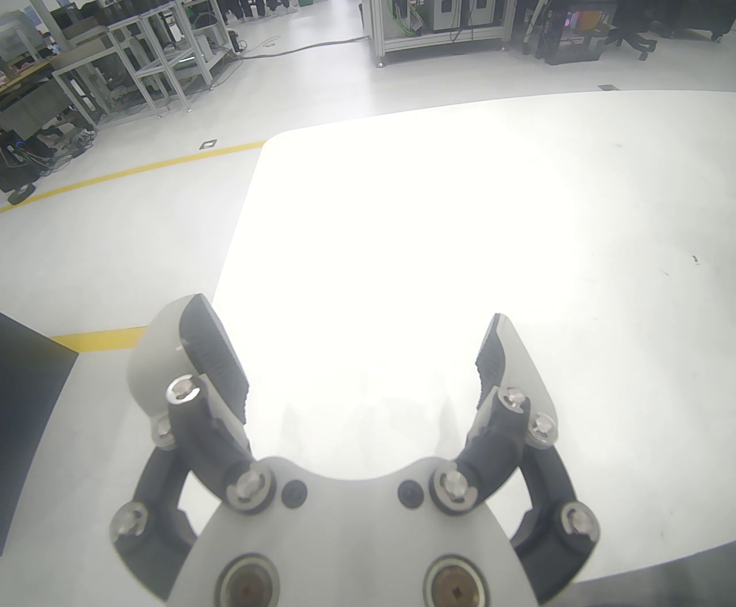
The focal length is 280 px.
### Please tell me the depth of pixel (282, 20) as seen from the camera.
About 185.6 inches

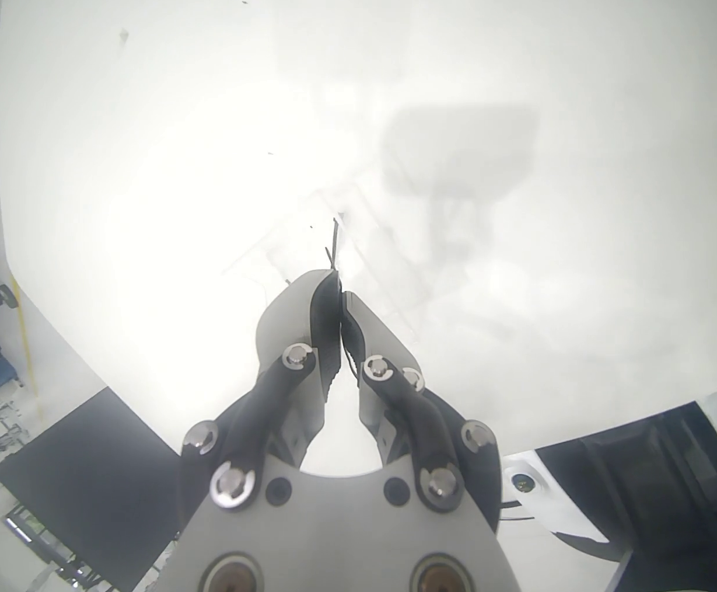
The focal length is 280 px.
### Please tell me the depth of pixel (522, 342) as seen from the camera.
About 7.1 inches

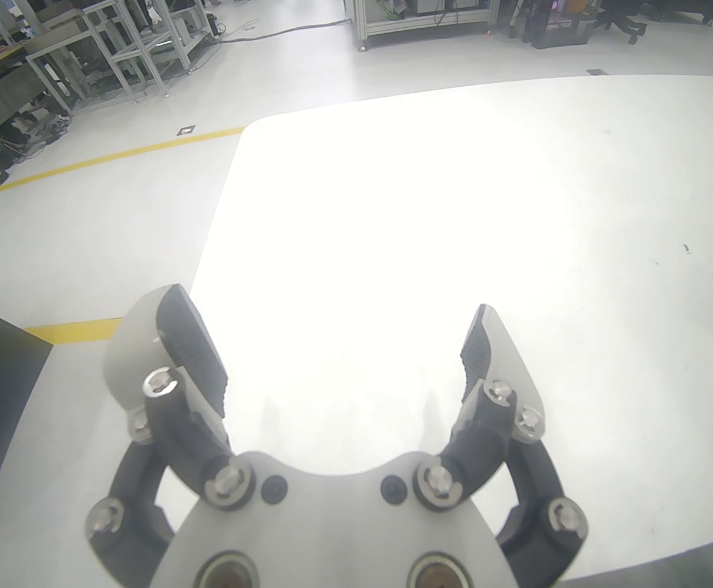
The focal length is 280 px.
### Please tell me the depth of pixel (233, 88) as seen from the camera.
About 103.1 inches

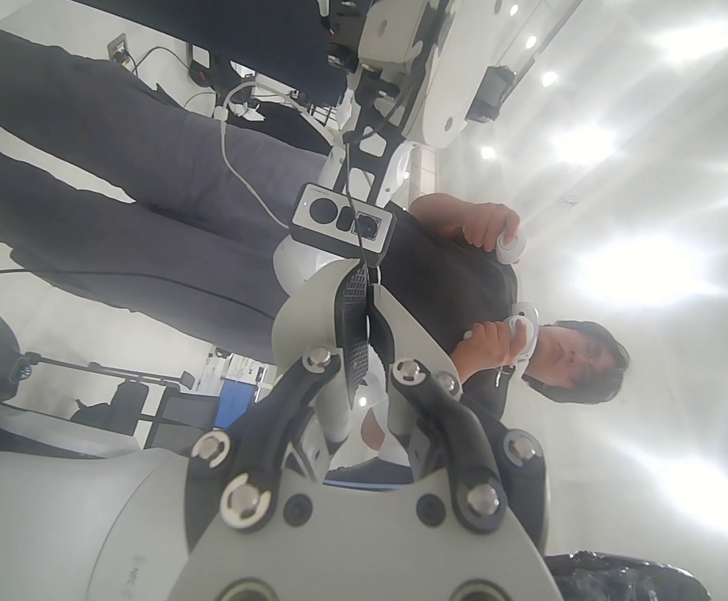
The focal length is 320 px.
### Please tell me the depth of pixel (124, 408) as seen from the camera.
About 58.6 inches

